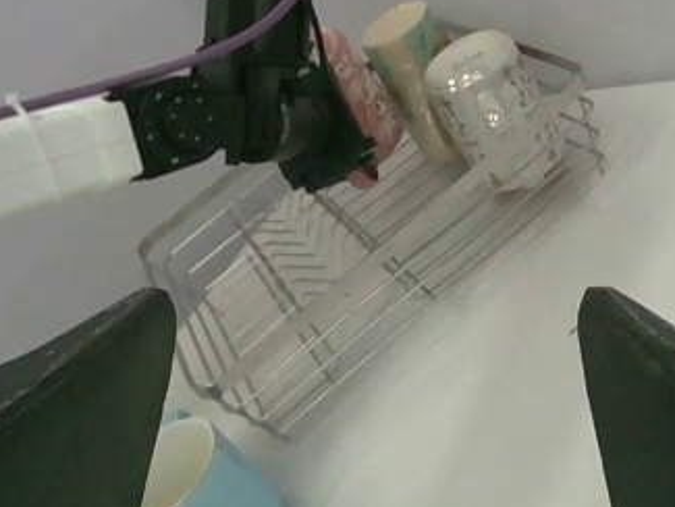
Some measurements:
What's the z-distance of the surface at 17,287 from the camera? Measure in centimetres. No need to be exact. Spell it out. eighty-seven centimetres
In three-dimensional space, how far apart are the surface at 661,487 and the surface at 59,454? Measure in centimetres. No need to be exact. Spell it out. eight centimetres
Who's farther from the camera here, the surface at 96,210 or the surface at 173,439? the surface at 96,210
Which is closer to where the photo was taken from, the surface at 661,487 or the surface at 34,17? the surface at 661,487
